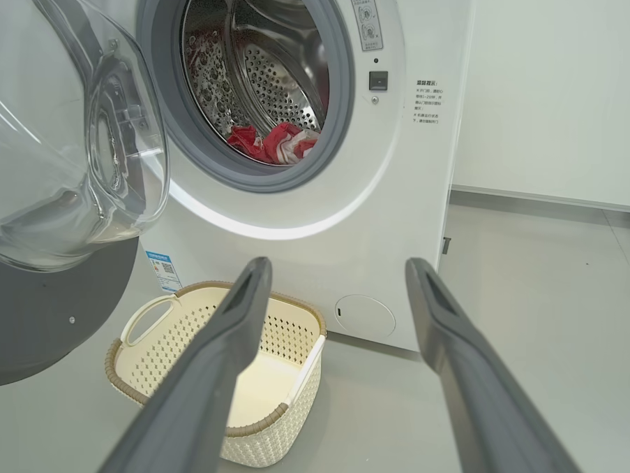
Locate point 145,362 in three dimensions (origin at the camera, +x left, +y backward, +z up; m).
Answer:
(0.247, -0.506, -0.184)

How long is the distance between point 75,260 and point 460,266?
734mm

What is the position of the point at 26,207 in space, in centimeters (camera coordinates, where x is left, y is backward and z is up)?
(20.0, -23.9, 2.0)

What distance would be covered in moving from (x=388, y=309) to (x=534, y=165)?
2.127 ft

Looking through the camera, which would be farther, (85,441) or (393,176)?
(85,441)

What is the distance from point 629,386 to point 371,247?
0.48 meters

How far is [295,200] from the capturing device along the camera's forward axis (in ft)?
1.65

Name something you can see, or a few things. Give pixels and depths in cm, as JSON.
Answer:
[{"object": "steel drum", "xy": [268, 75], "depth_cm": 76.4}]

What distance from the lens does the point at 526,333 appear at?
623 millimetres

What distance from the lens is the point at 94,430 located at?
51.6 centimetres

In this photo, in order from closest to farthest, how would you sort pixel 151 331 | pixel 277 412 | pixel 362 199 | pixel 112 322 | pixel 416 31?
pixel 416 31, pixel 277 412, pixel 362 199, pixel 151 331, pixel 112 322

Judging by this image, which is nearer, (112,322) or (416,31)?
(416,31)

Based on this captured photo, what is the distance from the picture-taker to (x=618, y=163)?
793 millimetres

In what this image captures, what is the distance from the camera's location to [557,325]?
2.079 feet

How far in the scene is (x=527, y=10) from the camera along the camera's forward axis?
0.70 meters

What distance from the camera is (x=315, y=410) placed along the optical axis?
521 mm

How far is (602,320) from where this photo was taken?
2.085ft

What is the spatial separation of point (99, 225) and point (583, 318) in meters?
0.80
